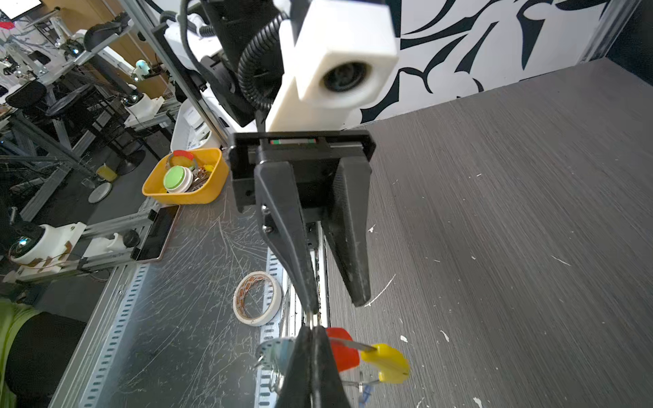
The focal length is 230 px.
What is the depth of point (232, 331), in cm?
43.8
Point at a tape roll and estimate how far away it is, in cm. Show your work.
Position in the image: (259, 275)
Edges: (235, 289), (279, 308)
Size in the image = √((279 - 235)² + (308 - 289)²) = 48 px
True size ≈ 9.6 cm
Distance from the camera = focal length × true size / size in the image = 230 × 9.6 / 48 = 46.0 cm
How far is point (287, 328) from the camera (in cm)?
41.2
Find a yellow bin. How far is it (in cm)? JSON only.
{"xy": [209, 156], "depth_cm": 69.6}
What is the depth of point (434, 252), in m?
0.416
